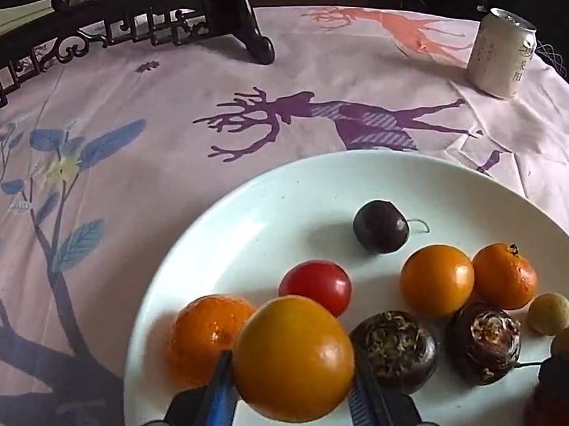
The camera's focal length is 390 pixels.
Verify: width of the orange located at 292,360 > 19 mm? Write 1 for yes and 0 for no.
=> 1
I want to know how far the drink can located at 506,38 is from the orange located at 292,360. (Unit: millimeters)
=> 384 mm.
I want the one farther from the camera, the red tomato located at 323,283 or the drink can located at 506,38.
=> The drink can.
